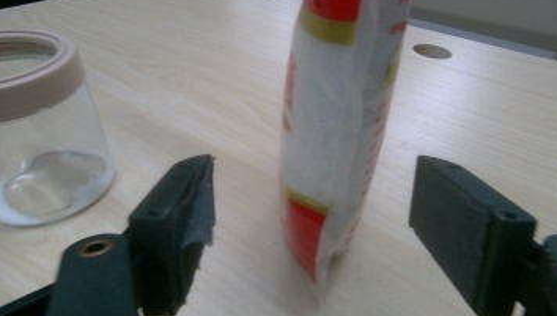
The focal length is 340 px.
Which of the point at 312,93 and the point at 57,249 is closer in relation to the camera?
the point at 312,93

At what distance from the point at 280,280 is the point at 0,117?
0.158m

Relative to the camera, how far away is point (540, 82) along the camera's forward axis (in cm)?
36.4

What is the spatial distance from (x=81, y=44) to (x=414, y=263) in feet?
1.446

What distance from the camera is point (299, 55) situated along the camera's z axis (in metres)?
0.120

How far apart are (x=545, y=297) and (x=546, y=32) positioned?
140.3 cm

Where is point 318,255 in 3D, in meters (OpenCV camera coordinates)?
(0.019, 0.046, 0.160)

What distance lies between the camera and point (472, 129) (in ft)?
0.967

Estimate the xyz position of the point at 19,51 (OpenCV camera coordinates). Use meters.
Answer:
(-0.152, -0.063, 0.200)

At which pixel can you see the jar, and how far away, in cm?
(22, 123), 16.6 cm

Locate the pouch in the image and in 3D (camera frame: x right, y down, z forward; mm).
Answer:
[337, 107], at (20, -17, 117)

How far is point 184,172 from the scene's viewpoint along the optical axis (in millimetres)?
87

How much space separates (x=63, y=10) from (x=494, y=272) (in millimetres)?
632

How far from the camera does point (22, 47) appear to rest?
200mm

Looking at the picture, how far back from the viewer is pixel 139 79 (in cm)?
35.7

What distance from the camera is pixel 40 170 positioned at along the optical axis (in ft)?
0.611

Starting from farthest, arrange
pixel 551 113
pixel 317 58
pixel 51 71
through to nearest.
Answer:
pixel 551 113 > pixel 51 71 > pixel 317 58

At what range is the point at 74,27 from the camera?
463mm

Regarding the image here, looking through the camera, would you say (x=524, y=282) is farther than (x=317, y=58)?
No
